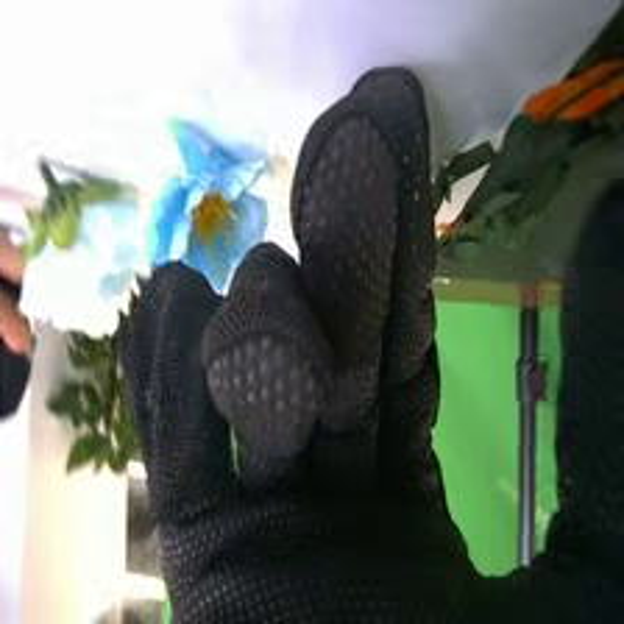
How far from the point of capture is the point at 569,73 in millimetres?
75

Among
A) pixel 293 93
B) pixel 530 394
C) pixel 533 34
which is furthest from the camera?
pixel 530 394

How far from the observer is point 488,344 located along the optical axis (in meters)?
1.183

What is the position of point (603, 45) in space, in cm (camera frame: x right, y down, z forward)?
(6.3, -3.3, 6.9)

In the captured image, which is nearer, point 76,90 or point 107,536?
point 76,90

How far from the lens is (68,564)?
99.72 inches

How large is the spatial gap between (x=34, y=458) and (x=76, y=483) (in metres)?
0.364

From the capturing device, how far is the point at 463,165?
0.107m

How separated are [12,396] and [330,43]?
199.7 cm

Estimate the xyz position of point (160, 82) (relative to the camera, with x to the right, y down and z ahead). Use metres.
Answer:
(-0.046, -0.038, 0.092)

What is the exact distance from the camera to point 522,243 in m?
0.159

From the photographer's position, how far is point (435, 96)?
85 mm

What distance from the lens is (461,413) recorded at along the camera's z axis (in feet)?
3.908

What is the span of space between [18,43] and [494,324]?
133.5cm

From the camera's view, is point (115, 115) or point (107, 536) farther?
point (107, 536)

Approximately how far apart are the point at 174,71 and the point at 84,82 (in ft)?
0.103

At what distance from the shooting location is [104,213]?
135 millimetres
